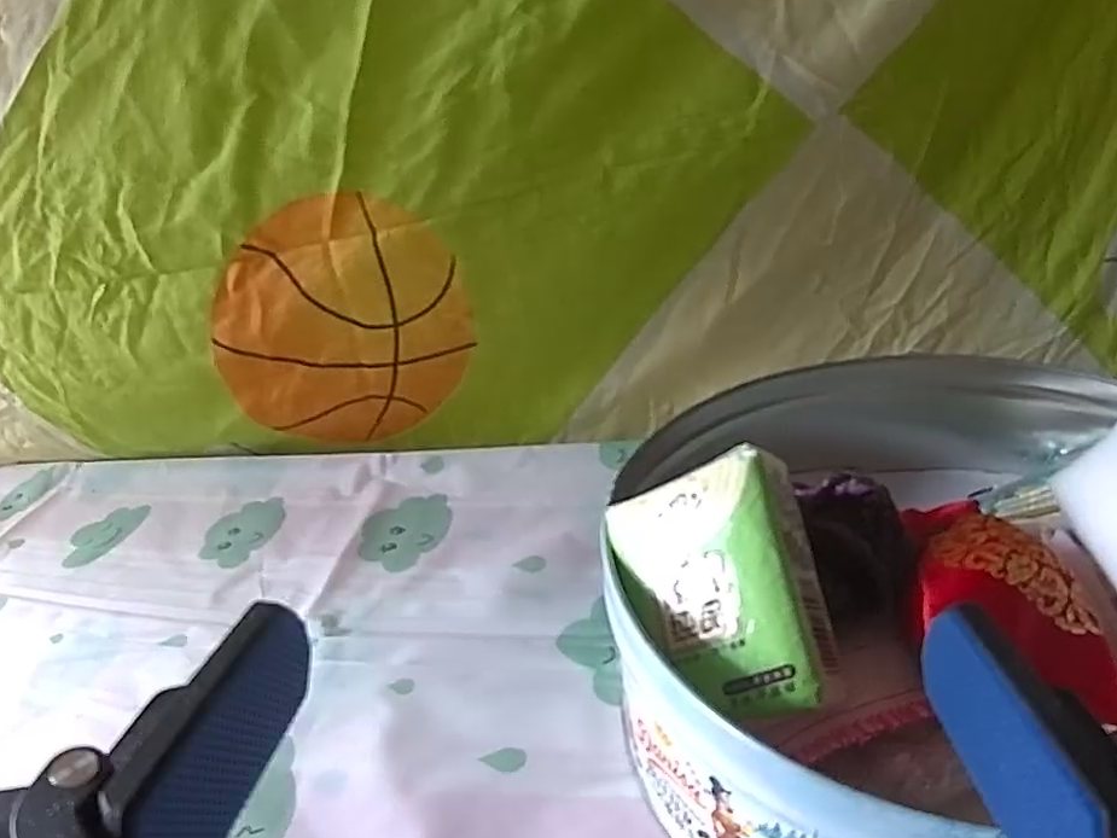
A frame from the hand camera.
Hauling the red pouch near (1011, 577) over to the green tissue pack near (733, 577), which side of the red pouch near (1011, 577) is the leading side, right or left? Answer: left
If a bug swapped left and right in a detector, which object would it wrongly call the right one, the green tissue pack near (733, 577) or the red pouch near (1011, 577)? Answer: the green tissue pack
